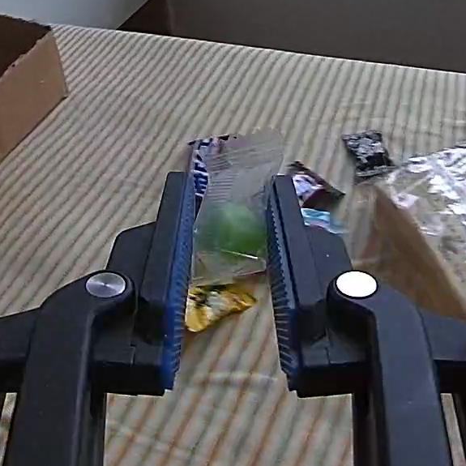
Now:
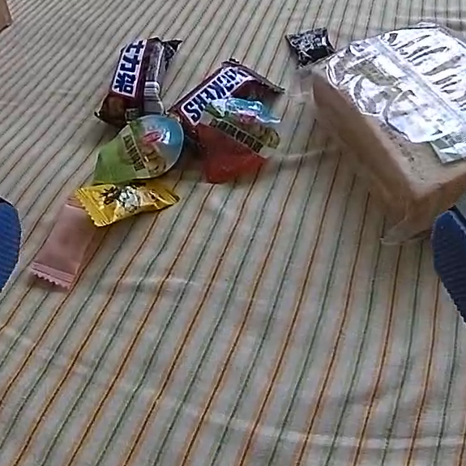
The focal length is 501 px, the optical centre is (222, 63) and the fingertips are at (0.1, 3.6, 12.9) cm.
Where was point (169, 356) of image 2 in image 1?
[256, 441]
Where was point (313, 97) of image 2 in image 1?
[373, 208]
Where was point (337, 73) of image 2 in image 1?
[399, 192]
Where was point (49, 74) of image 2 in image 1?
[115, 160]
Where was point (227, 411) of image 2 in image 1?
out of view
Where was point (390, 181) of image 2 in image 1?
[442, 293]
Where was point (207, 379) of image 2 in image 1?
[290, 459]
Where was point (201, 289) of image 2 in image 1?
[281, 383]
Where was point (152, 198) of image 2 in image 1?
[234, 301]
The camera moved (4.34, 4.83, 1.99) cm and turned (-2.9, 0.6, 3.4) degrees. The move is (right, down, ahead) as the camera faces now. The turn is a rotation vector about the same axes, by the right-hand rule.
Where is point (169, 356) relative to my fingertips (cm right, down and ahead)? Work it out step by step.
Match in image 1: (256, 441)
Lens distortion: too large to triangulate
Estimated depth ~ 16.5 cm
Right of the camera ~ -2.0 cm
Down from the camera ~ 11.1 cm
Offset = (right, down, depth) - fingertips = (-2.0, 11.1, 16.5) - (0.1, 3.6, 12.9) = (-2.1, 7.5, 3.6) cm
Between the fingers? no
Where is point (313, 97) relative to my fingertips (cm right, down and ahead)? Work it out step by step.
Match in image 1: (373, 208)
Lens distortion: too large to triangulate
Estimated depth ~ 26.4 cm
Right of the camera = (x - centre x) * depth / focal length = (313 - 222) * 26.4 / 501 = 4.8 cm
Down from the camera = (y - centre y) * depth / focal length = (97 - 63) * 26.4 / 501 = 1.8 cm
Offset = (right, down, depth) - fingertips = (4.8, 1.8, 26.4) - (0.1, 3.6, 12.9) = (4.7, -1.8, 13.5) cm
Between the fingers? no
